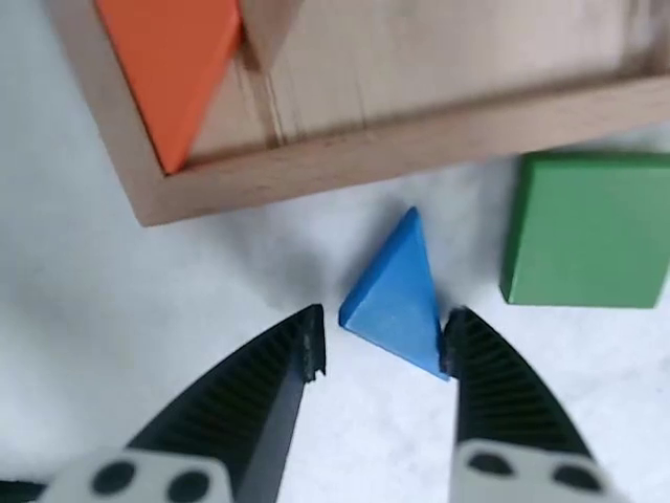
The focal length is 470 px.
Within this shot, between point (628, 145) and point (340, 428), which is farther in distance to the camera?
point (340, 428)

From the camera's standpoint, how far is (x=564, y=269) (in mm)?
112

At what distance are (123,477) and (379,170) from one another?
7.5 cm

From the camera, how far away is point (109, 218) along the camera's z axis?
117mm

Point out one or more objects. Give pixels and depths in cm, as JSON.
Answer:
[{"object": "green square", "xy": [586, 230], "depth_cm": 10.8}, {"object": "small blue triangle", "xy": [393, 299], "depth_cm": 11.7}]

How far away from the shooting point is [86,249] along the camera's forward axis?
0.396 ft

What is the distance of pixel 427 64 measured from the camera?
0.103m

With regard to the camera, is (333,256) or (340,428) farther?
(340,428)

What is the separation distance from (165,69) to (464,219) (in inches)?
2.98

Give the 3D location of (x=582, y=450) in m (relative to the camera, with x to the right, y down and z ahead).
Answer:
(0.042, 0.034, 0.079)

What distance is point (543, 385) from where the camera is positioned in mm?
94

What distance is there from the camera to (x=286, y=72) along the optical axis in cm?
10.3

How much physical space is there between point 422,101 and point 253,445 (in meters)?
0.078

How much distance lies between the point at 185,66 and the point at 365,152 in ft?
0.134

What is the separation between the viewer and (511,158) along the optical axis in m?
0.111

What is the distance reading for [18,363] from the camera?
0.441 ft

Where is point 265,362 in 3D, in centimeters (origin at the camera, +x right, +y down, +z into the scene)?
(-1.4, 2.5, 10.3)
